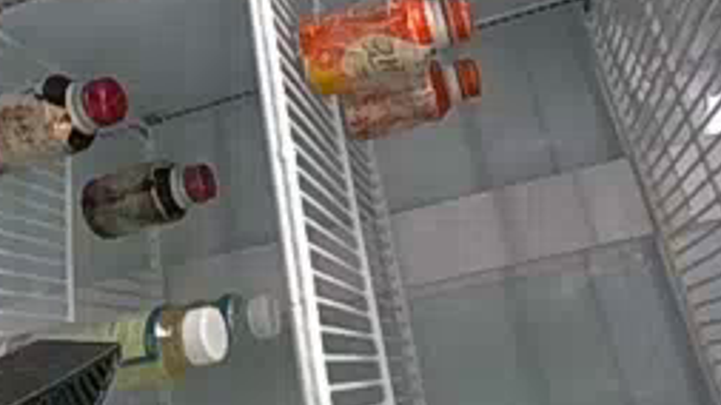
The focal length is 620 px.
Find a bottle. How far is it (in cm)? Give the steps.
Pixel: (24, 126)
Edge pixels: (32, 90), (54, 158)
Size in the image = √((54 - 32)² + (158 - 90)²) = 71 px
True size ≈ 5.5 cm
Depth = focal length × true size / size in the image = 620 × 5.5 / 71 = 48.0 cm
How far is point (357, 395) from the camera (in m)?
0.443
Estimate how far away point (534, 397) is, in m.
0.622
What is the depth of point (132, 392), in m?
0.667
